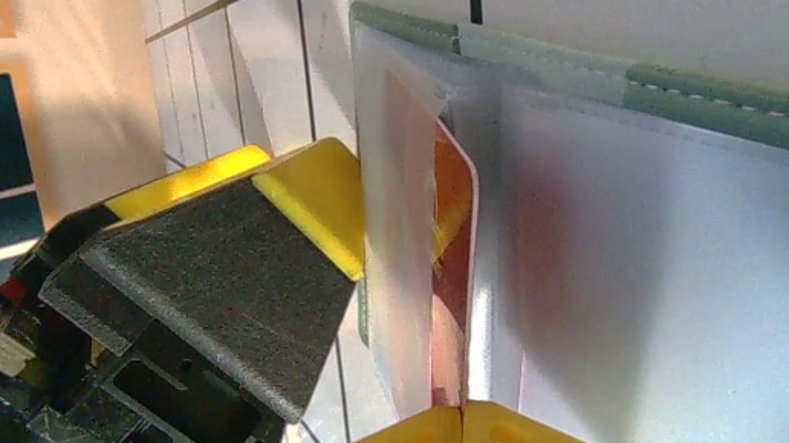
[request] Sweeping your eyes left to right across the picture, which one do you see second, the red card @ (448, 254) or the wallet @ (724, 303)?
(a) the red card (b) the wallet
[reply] b
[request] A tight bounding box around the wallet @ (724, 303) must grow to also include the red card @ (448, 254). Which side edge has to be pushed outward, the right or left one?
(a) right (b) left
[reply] b
